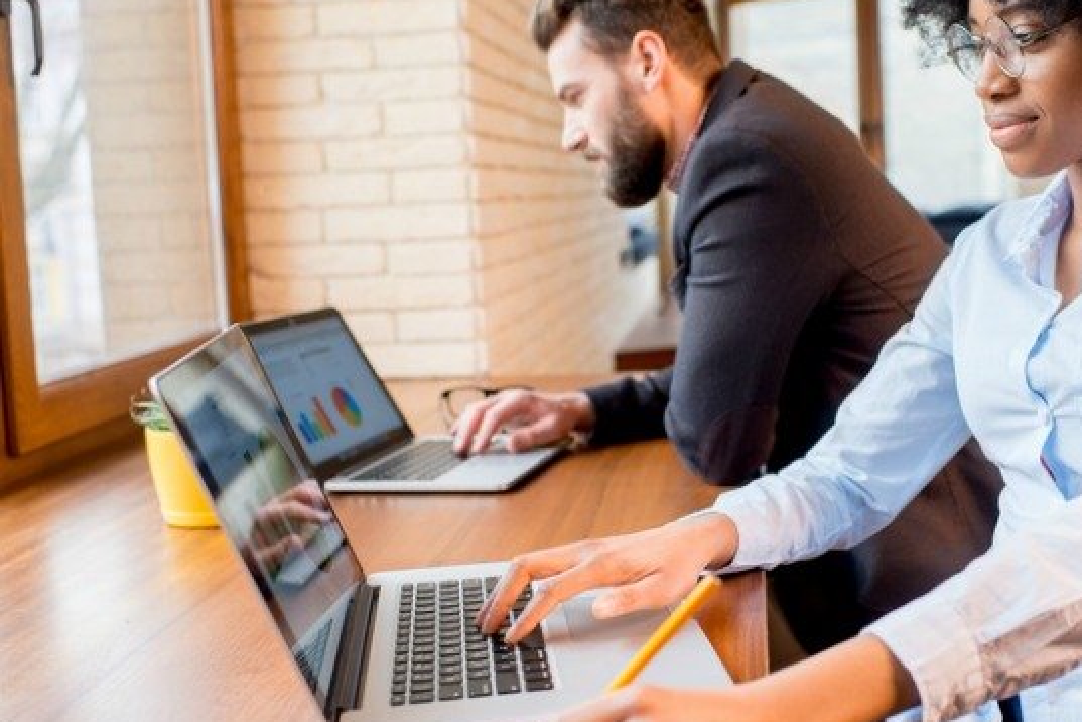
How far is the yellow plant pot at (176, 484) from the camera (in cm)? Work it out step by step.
Opposite edges: (150, 427), (195, 529)
Physical size ≈ 12.2 cm
Size in pixels = √((195 - 150)² + (529 - 427)²) = 111 px
Focal length ≈ 1200 px
Depth = focal length × physical size / size in pixels = 1200 × 12.2 / 111 = 131.9 cm
